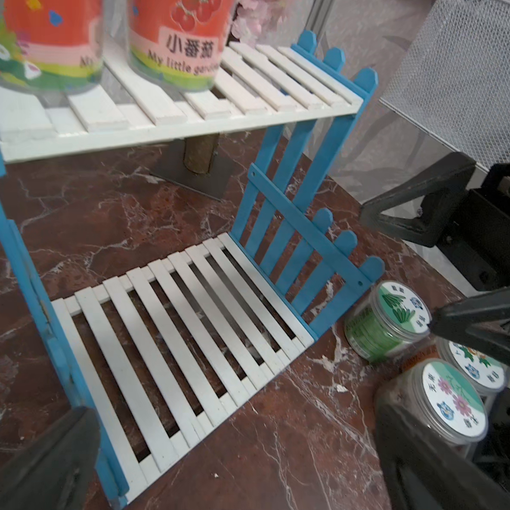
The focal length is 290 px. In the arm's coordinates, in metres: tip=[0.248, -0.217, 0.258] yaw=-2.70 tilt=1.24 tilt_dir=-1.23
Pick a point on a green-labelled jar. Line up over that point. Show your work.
Green-labelled jar: at (383, 322)
Where the gripper would land: (163, 503)
Offset right in the image ≈ 0.252 m
Offset up in the image ≈ 0.175 m
Image right, in the arm's axes = (cos(yaw), sin(yaw)) = (cos(-2.70), sin(-2.70)) = (-0.904, -0.427)
Image up, in the arm's axes = (-sin(yaw), cos(yaw)) = (0.427, -0.904)
Move = offset right * image right + offset up * image up = 0.252 * (-0.904, -0.427) + 0.175 * (0.427, -0.904) = (-0.153, -0.266) m
Target = tip + move = (0.248, -0.217) + (-0.153, -0.266) = (0.095, -0.483) m
Distance to move = sqrt((-0.153)^2 + (-0.266)^2) = 0.307 m
Lined up to begin with (within 0.02 m)? 0.307 >= 0.02, so no
